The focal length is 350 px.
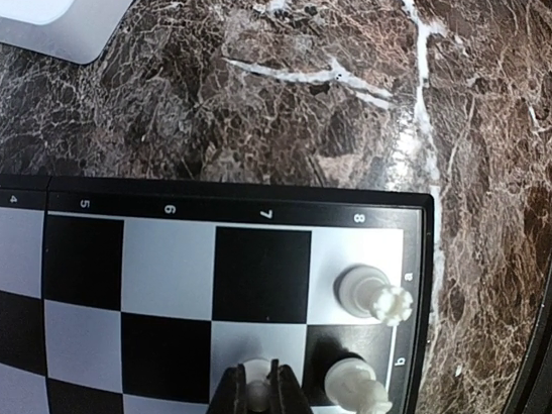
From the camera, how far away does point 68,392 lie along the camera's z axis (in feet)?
0.331

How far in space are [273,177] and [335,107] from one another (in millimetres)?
38

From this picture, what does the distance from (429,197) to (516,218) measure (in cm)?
6.2

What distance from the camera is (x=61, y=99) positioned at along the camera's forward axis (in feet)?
0.412

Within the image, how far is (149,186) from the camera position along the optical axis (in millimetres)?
111

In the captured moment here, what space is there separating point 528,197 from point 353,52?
0.361 ft

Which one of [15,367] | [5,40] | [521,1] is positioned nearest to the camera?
[15,367]

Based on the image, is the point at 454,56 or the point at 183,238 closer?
the point at 183,238

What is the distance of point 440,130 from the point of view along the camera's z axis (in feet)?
0.453

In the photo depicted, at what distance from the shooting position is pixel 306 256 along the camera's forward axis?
11.3 centimetres

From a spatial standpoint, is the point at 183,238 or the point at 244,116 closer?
the point at 183,238

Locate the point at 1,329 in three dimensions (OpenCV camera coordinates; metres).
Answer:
(-0.107, 0.050, 0.100)

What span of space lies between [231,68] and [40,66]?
0.092m

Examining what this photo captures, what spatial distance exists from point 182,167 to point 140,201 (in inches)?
0.96

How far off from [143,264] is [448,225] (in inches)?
4.74

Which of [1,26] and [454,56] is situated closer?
[1,26]

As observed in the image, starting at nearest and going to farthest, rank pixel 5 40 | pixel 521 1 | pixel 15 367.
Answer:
pixel 15 367
pixel 5 40
pixel 521 1

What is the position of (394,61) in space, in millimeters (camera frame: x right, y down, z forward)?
(53, -64, 139)

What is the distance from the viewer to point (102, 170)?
12.5 centimetres

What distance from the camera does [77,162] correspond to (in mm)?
124

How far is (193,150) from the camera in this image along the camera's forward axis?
0.129m

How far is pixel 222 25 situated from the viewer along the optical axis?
0.439 ft

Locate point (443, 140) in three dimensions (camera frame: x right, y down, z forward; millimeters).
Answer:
(74, -28, 138)
